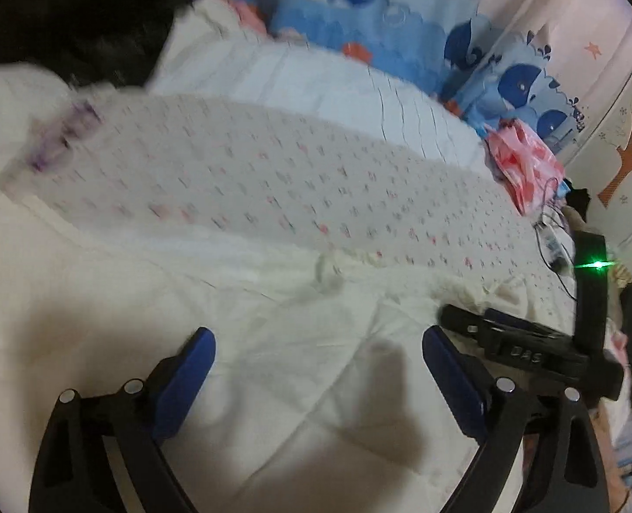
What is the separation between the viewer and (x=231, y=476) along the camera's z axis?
0.357 ft

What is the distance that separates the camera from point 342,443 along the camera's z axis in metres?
0.144

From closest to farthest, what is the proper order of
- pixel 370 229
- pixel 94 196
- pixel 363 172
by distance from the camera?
pixel 94 196, pixel 370 229, pixel 363 172

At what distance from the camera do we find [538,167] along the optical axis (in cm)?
66.7

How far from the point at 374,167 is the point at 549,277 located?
50.6 cm

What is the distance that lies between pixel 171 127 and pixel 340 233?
240 mm

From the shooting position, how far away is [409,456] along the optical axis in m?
0.146

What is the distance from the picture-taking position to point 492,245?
405mm

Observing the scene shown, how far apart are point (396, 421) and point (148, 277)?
20.5 centimetres

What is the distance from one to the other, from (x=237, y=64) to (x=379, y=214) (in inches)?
17.11

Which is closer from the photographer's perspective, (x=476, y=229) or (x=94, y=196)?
(x=94, y=196)

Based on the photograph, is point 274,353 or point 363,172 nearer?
point 274,353

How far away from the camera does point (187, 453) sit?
0.109 meters

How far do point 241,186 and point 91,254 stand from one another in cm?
16.0

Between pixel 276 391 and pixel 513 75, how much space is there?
110.4 centimetres

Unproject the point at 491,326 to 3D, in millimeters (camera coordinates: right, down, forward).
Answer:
(136, 54, 173)

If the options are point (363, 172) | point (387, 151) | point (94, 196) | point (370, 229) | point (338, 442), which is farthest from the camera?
point (387, 151)

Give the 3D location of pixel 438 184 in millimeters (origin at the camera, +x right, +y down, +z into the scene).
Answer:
(237, -139, 471)

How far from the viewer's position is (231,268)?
0.197m

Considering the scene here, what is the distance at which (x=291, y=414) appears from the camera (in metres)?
0.147

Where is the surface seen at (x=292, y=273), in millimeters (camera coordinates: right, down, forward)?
(-19, 13, 215)

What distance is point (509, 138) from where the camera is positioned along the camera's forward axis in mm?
601

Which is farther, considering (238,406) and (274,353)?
(274,353)
